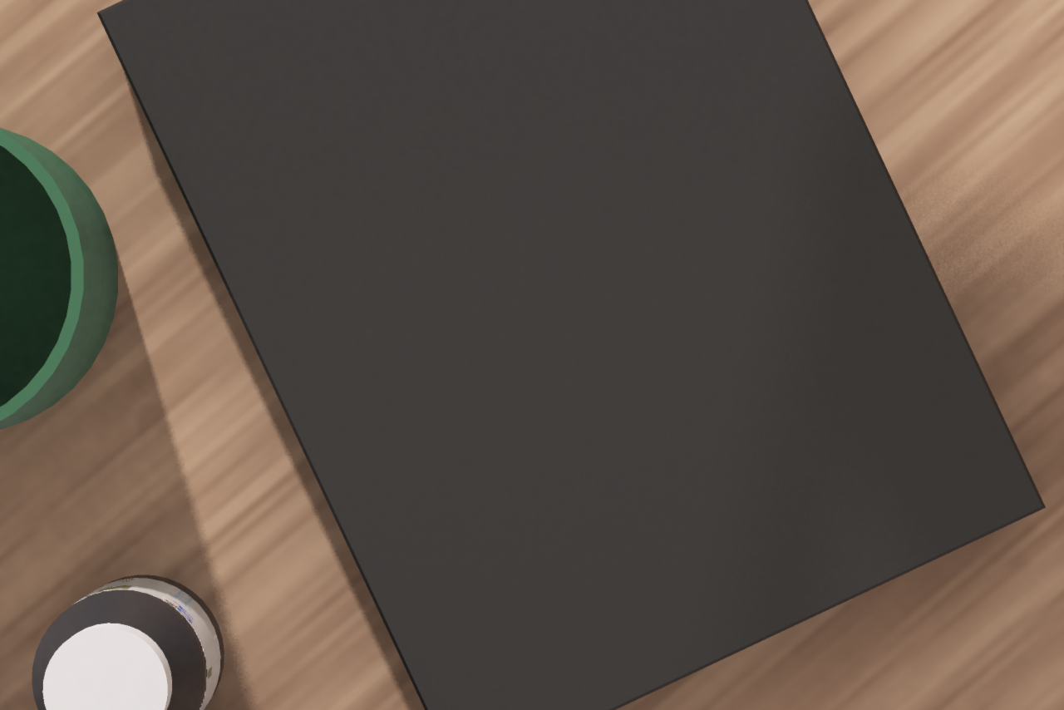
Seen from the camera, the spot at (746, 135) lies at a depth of one hundred nine centimetres.
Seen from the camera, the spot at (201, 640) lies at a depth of one hundred seven centimetres.
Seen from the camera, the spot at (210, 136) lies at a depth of one hundred nine centimetres.
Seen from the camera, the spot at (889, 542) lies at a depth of one hundred nine centimetres.
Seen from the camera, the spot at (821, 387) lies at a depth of one hundred nine centimetres.
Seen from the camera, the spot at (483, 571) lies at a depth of one hundred nine centimetres.
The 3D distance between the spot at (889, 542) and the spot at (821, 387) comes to four centimetres.
